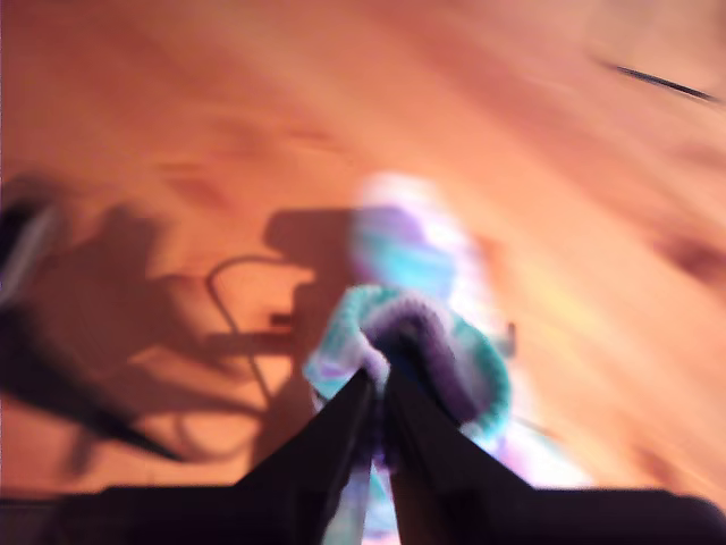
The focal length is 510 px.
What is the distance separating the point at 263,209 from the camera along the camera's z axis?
36.3cm

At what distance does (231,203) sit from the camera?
0.365 meters

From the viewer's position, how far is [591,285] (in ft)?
1.127

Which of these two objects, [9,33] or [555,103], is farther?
[9,33]

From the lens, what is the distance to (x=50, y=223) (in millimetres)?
367

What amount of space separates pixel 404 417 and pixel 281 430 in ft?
0.822

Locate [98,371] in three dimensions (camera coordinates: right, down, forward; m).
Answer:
(-0.181, 0.066, 0.345)

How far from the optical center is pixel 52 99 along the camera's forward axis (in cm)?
38.7

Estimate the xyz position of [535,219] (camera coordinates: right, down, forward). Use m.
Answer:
(0.114, -0.036, 0.354)

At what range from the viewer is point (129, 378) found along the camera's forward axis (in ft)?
1.126

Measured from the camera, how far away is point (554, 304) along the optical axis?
1.122 feet

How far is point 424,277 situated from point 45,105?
30.9 cm

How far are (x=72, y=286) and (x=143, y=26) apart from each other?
204 mm

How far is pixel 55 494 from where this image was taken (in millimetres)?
331

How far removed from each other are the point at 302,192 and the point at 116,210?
0.434 ft

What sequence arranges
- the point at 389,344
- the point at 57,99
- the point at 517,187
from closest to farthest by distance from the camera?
the point at 389,344
the point at 517,187
the point at 57,99

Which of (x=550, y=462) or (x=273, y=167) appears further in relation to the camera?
(x=273, y=167)

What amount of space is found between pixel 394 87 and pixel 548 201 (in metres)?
0.138

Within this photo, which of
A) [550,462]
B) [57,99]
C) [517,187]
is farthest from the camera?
[57,99]

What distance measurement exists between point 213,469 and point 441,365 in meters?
0.249

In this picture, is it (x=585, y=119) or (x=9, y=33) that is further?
(x=9, y=33)

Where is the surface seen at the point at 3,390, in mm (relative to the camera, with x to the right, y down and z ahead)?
(-120, 39, 170)

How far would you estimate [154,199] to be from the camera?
0.368m
